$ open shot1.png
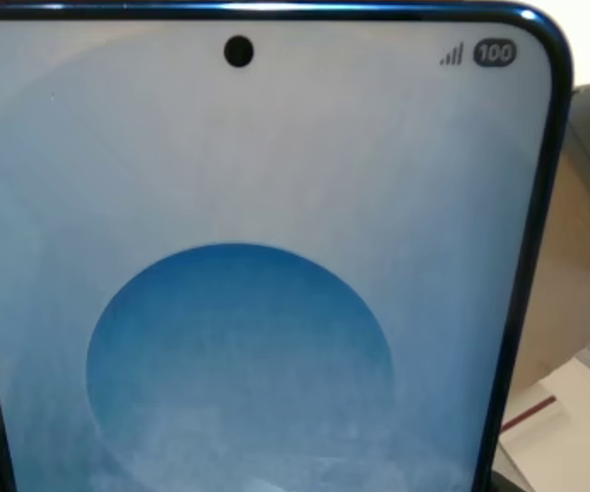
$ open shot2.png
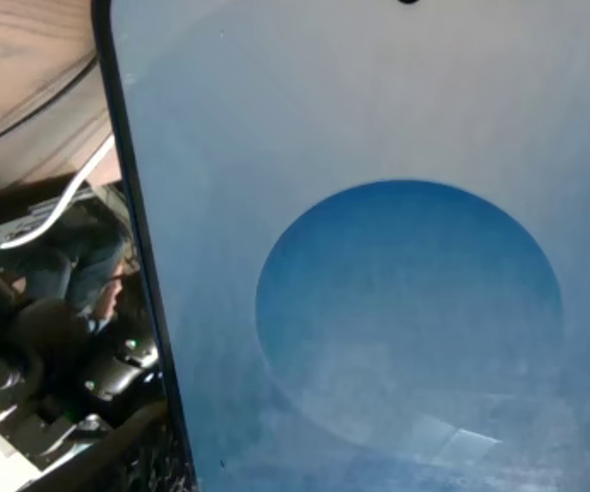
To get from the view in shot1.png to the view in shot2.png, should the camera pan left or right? left
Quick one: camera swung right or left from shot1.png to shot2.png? left
